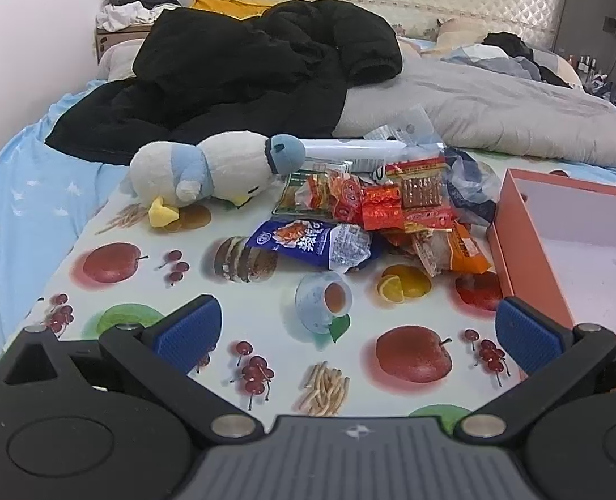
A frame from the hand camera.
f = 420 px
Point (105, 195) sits 0.651 meters from the camera.
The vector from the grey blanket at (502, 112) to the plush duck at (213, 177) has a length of 0.688 meters.
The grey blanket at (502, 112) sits 0.880 meters from the camera.
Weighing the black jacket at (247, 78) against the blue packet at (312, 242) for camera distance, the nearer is the blue packet.
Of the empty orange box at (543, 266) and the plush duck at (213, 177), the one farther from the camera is the plush duck.
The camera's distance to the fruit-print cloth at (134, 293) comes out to 0.492 meters.
